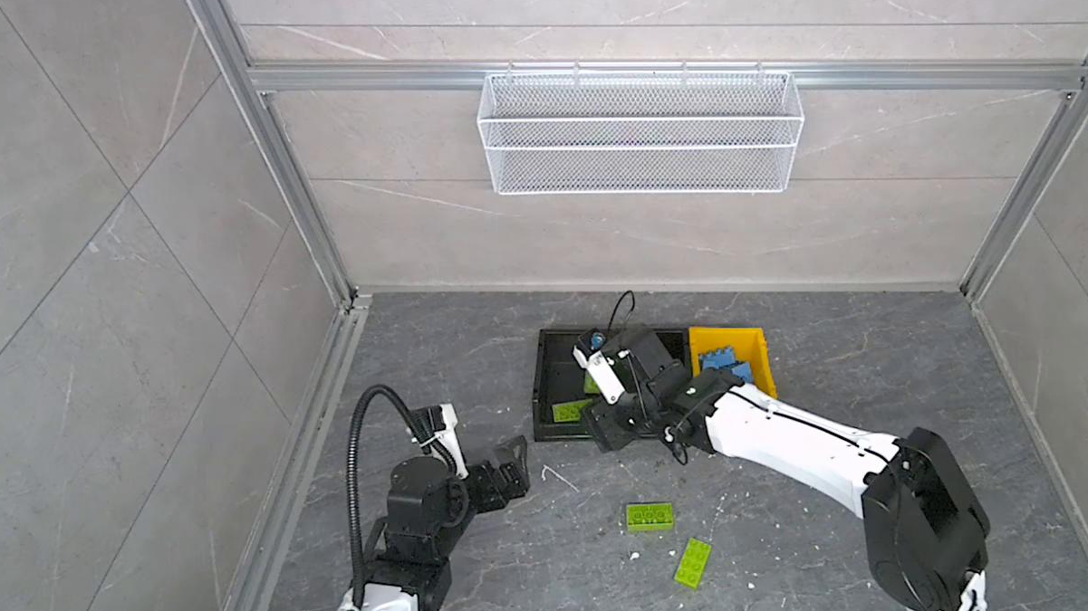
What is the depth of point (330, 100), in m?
0.979
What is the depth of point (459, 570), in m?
0.890
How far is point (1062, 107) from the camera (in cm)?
98.5
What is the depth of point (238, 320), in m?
0.956
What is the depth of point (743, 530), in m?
0.933
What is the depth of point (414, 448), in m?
1.021
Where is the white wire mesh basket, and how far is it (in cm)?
(553, 147), 101.3 cm
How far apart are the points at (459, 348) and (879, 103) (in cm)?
78.1
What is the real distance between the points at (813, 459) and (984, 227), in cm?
82.1
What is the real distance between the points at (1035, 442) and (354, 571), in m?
1.032
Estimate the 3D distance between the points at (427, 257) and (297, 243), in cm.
21.3
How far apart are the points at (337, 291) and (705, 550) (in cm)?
82.3
